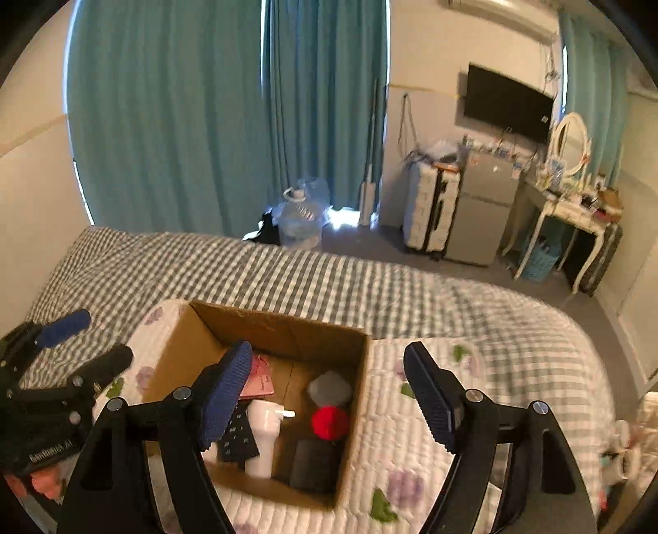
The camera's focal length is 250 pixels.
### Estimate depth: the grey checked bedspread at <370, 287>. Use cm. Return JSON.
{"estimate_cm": 42.8}

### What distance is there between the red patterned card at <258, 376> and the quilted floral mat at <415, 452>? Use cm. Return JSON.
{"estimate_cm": 21.1}

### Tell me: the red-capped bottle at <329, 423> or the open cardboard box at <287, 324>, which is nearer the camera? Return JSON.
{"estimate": "red-capped bottle"}

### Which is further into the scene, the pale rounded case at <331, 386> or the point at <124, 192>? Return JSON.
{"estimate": "point at <124, 192>"}

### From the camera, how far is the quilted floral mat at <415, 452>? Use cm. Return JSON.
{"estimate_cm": 21.7}

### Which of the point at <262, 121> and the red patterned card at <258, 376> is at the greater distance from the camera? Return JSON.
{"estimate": "point at <262, 121>"}

